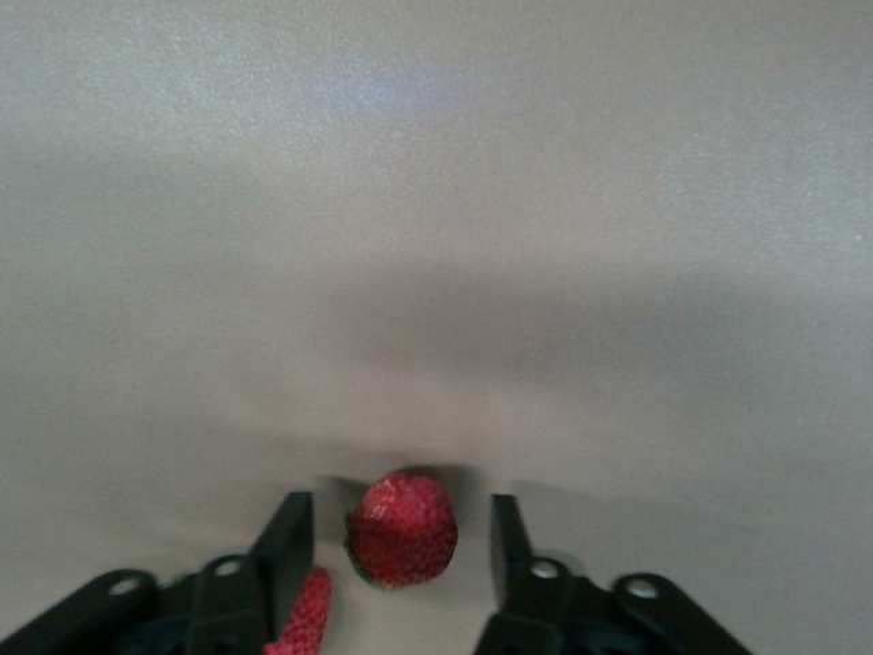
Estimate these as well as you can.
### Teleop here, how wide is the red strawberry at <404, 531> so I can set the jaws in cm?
3.3 centimetres.

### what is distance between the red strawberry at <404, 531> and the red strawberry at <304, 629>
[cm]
4.8 centimetres.

